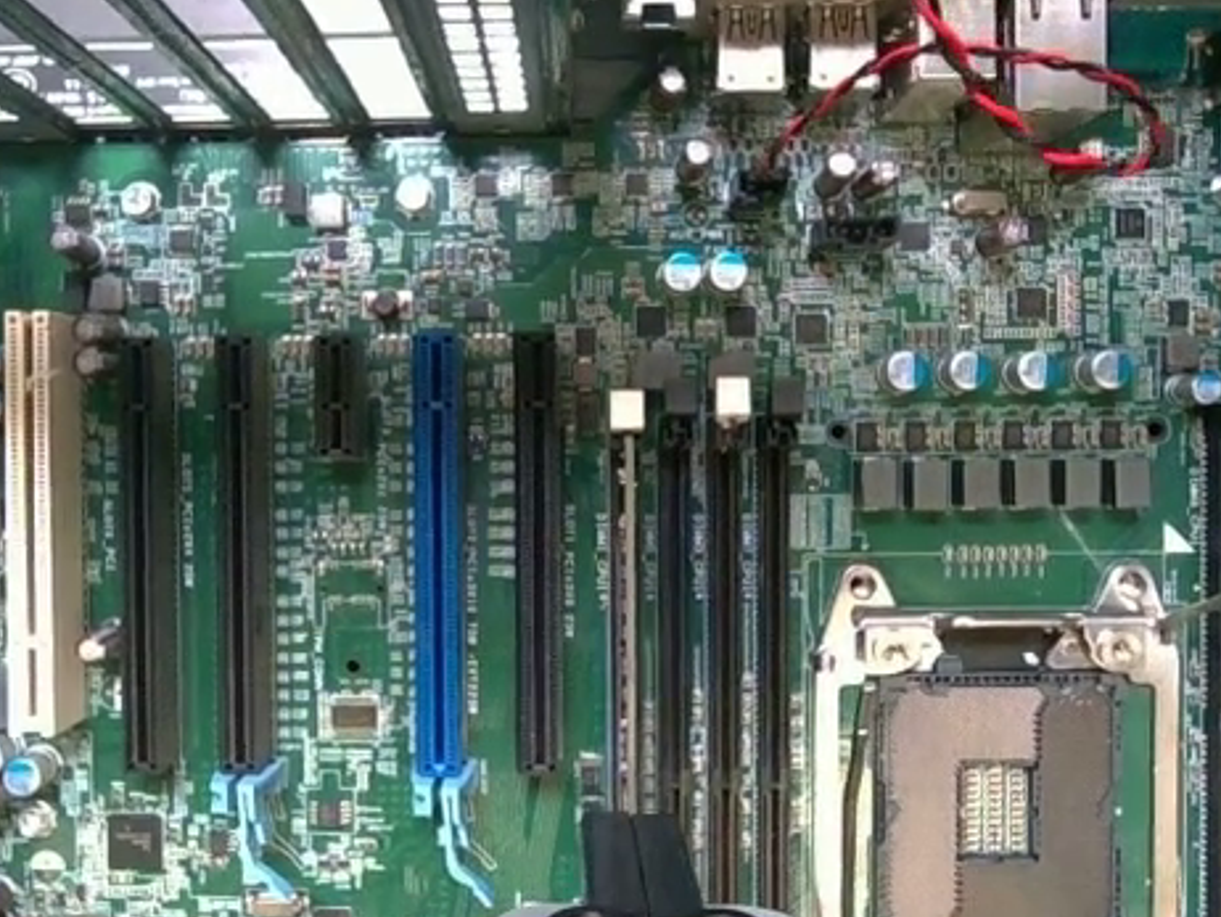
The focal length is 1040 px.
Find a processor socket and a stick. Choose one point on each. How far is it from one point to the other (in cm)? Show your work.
Processor socket: at (1002, 802), depth ≈ 21.7 cm
Stick: at (625, 603), depth ≈ 21.8 cm
Gap in the image plane ≈ 9.0 cm
Depth gap = 21.8 − 21.7 = 0.1 cm
Distance = √(gap in the image plane² + depth gap²) = √(9.0² + 0.1²) = 9.0 cm
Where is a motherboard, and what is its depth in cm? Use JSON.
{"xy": [342, 656], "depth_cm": 22.1}
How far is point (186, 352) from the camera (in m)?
0.221
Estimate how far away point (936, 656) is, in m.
0.216
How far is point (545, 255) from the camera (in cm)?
22.0
